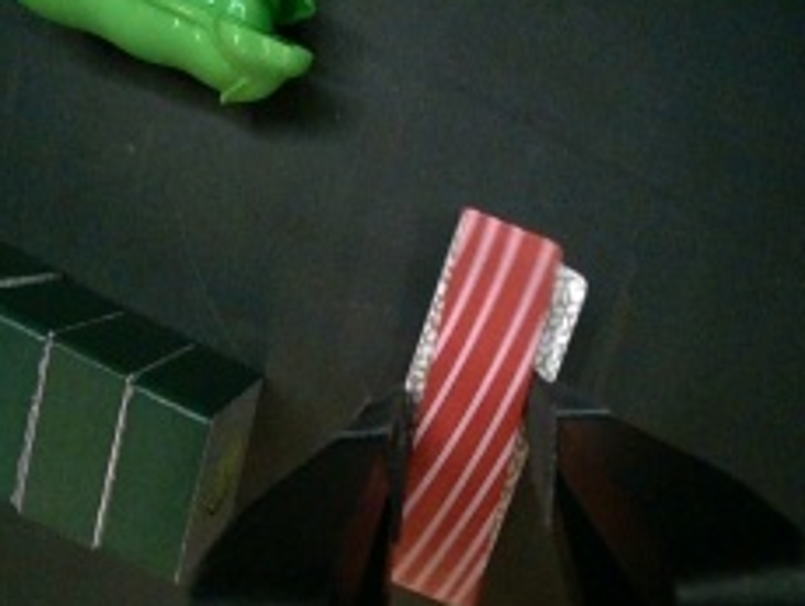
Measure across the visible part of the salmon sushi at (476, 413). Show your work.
Real span ≈ 3.0 cm
Edge pixels: (406, 388), (518, 428)
Apparent span = √((518 - 406)² + (428 - 388)²) = 119 px
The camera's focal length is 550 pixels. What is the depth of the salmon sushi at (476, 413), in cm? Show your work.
Depth = focal length · real span / apparent span = 550 · 3.0 / 119 = 13.9 cm
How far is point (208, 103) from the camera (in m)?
0.16
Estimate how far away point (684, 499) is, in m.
0.08
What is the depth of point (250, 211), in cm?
16.1
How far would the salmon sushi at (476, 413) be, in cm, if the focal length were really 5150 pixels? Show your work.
Depth = focal length · real span / apparent span = 5150 · 3.0 / 119 = 129.8 cm
